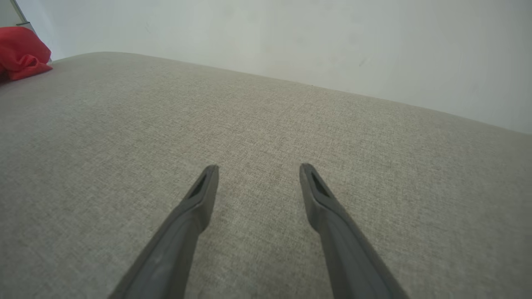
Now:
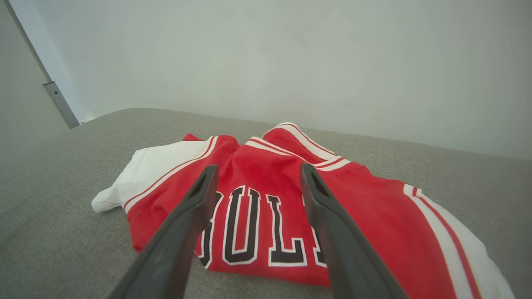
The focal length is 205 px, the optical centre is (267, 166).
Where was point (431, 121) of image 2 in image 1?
[466, 93]
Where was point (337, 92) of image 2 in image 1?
[354, 47]
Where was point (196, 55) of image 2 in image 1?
out of view
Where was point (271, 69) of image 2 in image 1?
[275, 12]
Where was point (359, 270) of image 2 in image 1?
on the gripper
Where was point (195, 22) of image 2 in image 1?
out of view
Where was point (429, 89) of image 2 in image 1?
[472, 49]
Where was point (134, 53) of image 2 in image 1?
out of view
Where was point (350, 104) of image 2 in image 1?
[368, 64]
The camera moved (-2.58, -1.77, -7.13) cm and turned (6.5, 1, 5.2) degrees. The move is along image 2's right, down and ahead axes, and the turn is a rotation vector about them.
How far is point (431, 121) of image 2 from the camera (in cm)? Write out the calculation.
Match in image 1: (466, 93)
Lens distortion: too large to triangulate
Estimated depth ≈ 40.7 cm
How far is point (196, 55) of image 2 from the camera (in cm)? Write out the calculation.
Match in image 1: out of view, so can't triangulate
Estimated depth ≈ 54.5 cm
